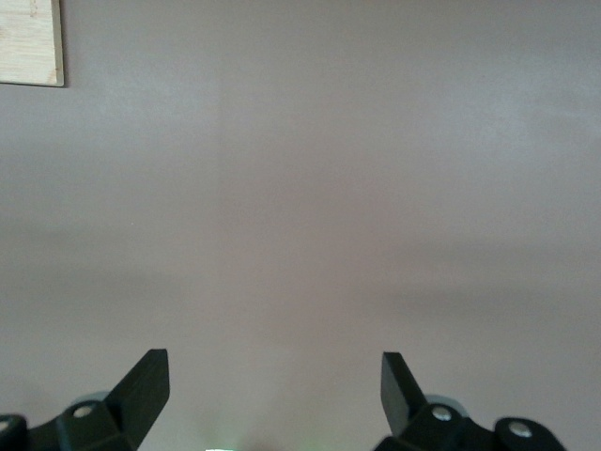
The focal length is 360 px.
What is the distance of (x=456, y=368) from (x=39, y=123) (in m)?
0.78

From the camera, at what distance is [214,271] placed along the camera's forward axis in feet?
1.95

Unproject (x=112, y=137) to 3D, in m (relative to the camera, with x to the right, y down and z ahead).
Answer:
(-0.293, -0.138, 0.556)

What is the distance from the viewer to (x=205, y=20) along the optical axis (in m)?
0.52

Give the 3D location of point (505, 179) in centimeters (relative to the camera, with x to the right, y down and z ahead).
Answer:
(31.1, -7.2, 55.3)

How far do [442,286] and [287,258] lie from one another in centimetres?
25.6

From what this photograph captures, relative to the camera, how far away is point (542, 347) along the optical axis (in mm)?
606

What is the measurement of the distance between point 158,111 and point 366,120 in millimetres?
314

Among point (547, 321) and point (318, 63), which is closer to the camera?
point (318, 63)

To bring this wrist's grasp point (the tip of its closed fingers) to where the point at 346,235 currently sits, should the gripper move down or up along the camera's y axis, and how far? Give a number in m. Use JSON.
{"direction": "up", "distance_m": 0.046}

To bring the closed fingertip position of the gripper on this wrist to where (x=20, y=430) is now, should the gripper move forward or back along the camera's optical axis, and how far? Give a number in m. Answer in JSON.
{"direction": "back", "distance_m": 0.062}

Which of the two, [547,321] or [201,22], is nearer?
[201,22]

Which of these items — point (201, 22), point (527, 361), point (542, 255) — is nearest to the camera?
point (201, 22)

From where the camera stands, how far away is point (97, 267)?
1.965 ft

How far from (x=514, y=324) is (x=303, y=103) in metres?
0.49

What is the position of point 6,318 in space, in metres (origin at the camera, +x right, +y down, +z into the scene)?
(-0.512, 0.159, 0.622)

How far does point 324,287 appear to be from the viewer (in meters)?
0.59

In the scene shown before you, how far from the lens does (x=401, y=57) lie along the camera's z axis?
52.2 centimetres

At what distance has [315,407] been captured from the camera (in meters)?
0.64

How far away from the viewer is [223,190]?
0.57m

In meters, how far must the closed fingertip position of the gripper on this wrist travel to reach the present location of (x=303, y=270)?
0.43

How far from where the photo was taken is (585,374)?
2.014ft

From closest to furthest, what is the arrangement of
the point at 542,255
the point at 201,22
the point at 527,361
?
the point at 201,22, the point at 542,255, the point at 527,361

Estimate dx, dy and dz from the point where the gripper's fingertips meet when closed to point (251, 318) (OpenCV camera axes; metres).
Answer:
(-0.076, 0.093, 0.446)

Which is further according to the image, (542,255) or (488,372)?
(488,372)

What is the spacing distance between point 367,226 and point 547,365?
1.300ft

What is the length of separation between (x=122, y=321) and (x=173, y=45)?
453 mm
